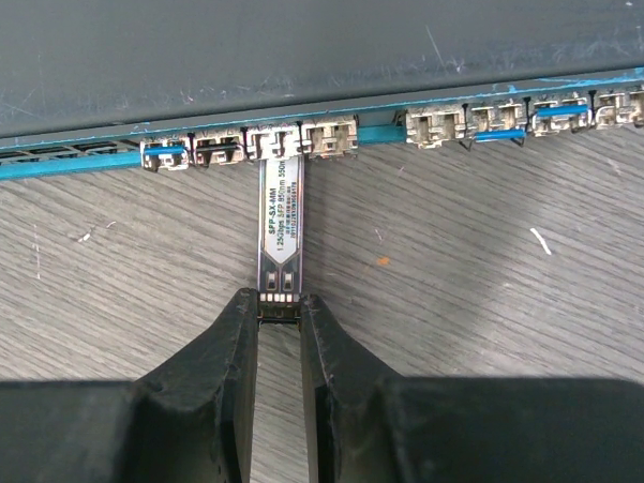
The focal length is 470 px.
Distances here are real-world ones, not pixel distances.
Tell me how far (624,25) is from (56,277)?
0.176 metres

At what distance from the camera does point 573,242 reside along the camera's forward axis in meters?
0.144

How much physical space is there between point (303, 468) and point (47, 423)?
138 millimetres

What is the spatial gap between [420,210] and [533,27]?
0.060 m

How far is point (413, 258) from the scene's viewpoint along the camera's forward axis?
148mm

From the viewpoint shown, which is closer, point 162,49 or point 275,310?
point 162,49

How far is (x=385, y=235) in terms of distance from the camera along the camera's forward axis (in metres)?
0.148

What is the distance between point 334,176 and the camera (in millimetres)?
148

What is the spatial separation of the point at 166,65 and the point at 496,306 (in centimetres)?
11.6

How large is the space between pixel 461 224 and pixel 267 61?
3.05 inches

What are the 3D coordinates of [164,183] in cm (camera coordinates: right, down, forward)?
(-5.3, -1.9, 15.2)

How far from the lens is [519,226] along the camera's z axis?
14.5cm

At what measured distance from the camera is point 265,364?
0.501 ft

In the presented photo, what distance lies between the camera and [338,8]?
10.3 cm

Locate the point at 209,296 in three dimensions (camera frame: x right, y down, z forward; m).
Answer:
(-0.038, 0.018, 0.153)

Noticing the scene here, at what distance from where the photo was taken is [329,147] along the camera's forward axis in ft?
0.386

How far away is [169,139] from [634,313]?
0.471ft

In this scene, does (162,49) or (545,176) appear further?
(545,176)

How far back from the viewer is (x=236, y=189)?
0.494 ft

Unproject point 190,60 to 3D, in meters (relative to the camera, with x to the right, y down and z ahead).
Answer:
(-0.031, -0.042, 0.106)

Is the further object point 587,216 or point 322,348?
point 587,216
